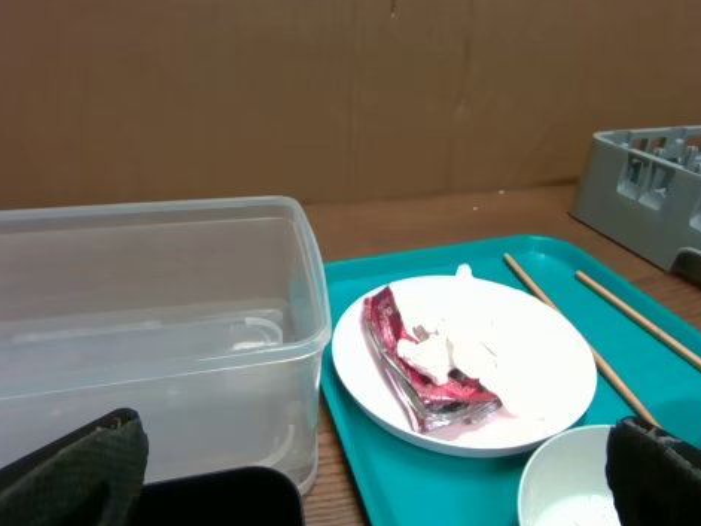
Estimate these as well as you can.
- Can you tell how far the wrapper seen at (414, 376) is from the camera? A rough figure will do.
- Roughly 32 cm from the viewpoint.
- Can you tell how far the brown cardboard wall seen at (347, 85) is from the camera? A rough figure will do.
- Roughly 56 cm from the viewpoint.
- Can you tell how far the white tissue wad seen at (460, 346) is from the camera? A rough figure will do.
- Roughly 33 cm from the viewpoint.
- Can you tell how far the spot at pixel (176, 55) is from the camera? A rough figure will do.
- Roughly 51 cm from the viewpoint.
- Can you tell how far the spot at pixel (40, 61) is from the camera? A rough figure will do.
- Roughly 49 cm from the viewpoint.
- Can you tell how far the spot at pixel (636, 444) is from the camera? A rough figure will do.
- Roughly 8 cm from the viewpoint.
